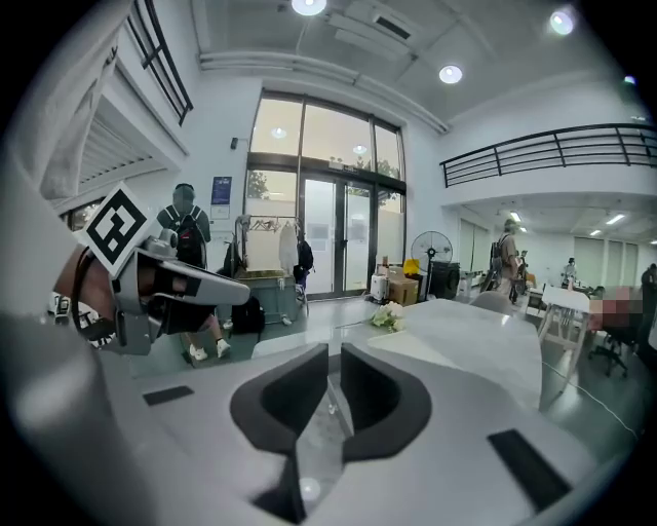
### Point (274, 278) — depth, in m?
about 2.050 metres

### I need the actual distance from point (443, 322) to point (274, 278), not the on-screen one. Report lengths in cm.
about 194.7 centimetres

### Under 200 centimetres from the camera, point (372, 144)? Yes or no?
no

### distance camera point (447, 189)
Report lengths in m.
about 3.463 metres

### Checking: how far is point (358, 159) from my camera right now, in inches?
about 118.3 inches

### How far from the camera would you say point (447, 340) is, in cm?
about 46.7 centimetres

